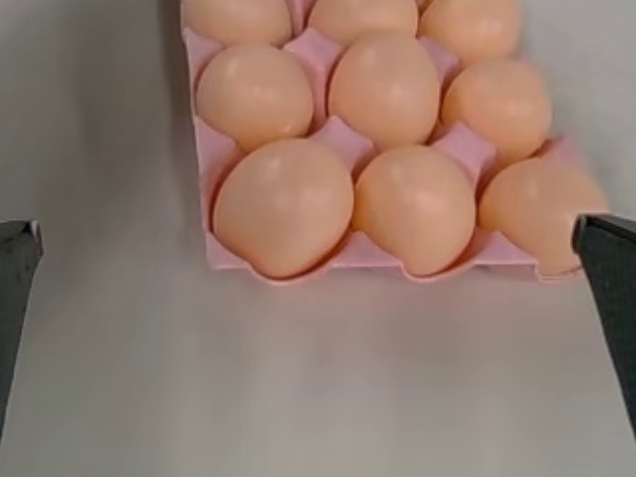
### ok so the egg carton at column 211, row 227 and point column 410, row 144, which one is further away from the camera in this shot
Point column 410, row 144

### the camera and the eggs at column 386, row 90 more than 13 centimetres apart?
Yes

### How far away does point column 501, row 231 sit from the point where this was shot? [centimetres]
27.3 centimetres

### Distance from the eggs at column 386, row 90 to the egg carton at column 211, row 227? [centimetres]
8.4 centimetres

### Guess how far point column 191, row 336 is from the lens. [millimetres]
253 millimetres

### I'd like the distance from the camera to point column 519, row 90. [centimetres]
29.7 centimetres

